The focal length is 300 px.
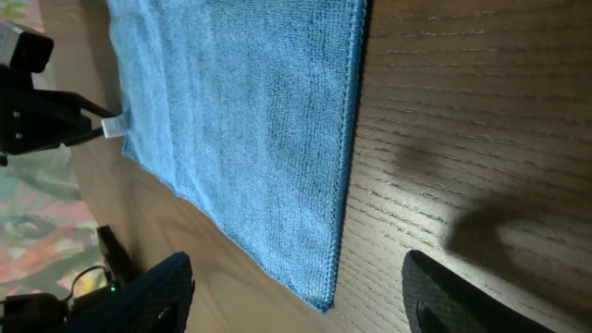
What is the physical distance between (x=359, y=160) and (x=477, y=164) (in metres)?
0.04

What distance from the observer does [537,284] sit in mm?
81

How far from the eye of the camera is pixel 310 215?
0.14 metres

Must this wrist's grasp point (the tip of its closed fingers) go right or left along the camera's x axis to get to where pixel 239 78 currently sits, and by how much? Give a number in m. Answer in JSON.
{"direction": "left", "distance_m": 0.029}

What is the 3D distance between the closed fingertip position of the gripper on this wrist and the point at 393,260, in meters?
0.04

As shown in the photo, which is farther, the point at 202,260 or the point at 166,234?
the point at 166,234

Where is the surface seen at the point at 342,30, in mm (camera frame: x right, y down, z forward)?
(18, -48, 107)

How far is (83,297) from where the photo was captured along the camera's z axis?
17.84 inches

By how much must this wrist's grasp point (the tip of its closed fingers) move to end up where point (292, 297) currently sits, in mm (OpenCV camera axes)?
(0, 40, 75)

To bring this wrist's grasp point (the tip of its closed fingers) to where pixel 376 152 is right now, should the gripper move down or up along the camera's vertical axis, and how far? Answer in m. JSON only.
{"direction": "up", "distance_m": 0.039}

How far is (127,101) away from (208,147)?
0.592ft

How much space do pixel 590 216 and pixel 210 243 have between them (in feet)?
0.73

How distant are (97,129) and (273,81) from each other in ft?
1.03

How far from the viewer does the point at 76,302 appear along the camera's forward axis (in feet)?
1.46

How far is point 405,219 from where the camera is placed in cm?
10.7

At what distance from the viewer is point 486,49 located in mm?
79

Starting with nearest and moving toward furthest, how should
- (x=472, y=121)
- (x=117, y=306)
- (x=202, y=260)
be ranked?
(x=117, y=306) → (x=472, y=121) → (x=202, y=260)

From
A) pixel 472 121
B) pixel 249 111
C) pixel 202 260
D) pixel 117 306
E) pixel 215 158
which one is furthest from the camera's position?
pixel 202 260

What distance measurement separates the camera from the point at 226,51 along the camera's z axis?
16.5 centimetres

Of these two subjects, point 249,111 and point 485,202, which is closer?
point 485,202

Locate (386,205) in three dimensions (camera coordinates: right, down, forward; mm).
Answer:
(34, 15, 111)

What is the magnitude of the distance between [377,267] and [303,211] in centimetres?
4.2

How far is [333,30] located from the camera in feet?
0.36

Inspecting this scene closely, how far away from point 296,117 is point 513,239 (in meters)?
0.09

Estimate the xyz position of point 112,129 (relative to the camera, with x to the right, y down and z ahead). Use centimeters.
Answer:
(-19.1, -3.8, 31.4)

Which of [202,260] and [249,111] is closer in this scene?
[249,111]

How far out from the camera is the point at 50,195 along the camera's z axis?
1.12 metres
